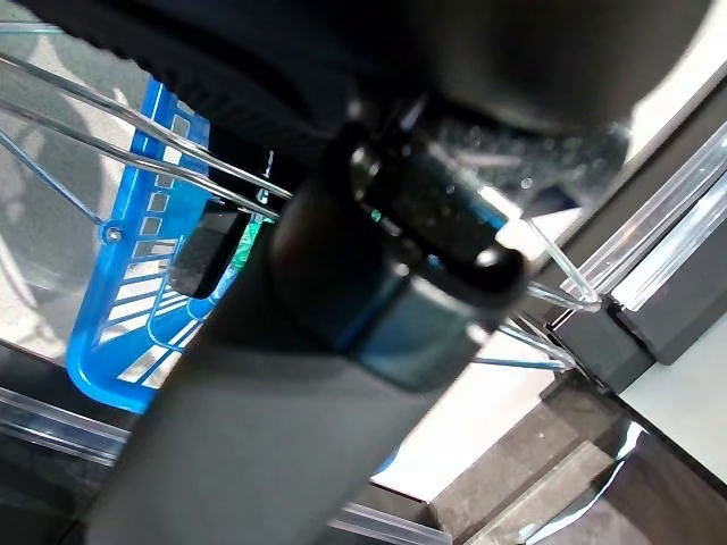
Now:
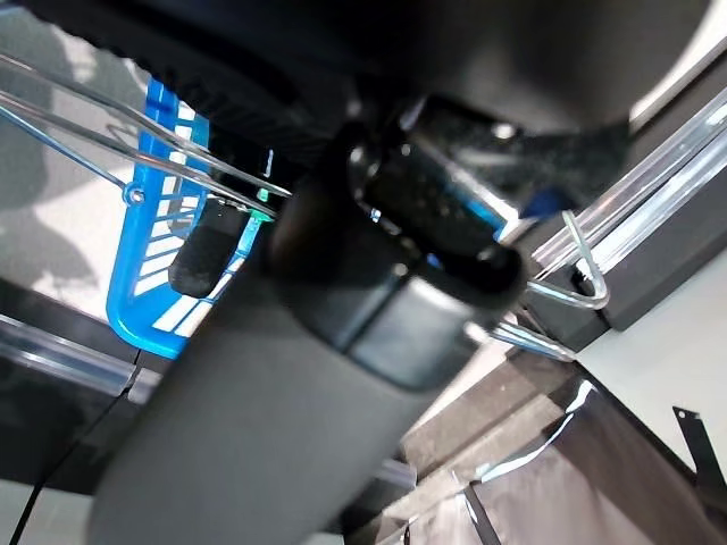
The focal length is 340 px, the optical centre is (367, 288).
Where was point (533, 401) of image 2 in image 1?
[577, 449]
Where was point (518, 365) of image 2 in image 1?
[555, 407]
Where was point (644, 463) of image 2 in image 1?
[712, 514]
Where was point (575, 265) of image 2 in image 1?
[609, 293]
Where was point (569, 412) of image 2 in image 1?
[619, 460]
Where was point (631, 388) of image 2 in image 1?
[688, 430]
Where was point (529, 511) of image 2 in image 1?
out of view
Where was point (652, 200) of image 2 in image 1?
[682, 224]
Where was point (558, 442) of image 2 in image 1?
[610, 494]
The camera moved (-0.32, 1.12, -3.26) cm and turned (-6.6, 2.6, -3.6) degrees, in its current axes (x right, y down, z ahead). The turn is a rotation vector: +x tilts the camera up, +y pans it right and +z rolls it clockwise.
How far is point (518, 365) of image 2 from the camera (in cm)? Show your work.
Match in image 1: (555, 407)
Lens distortion: small
Corrected for the turn = (555, 407) rotated by (6.6, -2.6, 3.6) degrees = (523, 373)
Parallax in y = 373 − 365 = 8 px, too small to triangulate
Estimated depth ≈ 80.3 cm
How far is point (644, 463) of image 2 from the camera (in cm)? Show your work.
Match in image 1: (712, 514)
Lens distortion: too large to triangulate
Estimated depth ≈ 68.6 cm
